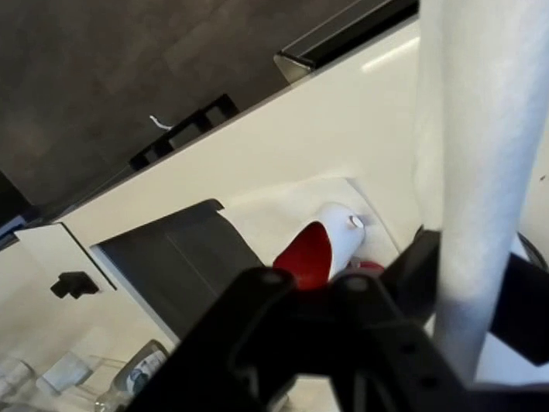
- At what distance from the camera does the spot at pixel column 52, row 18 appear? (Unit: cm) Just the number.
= 236
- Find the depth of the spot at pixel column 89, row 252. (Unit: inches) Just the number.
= 53
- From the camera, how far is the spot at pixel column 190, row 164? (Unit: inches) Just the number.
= 34
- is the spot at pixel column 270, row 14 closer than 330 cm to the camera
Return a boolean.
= true
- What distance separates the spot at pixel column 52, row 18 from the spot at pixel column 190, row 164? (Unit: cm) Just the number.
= 180
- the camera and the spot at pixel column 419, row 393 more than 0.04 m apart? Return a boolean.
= true
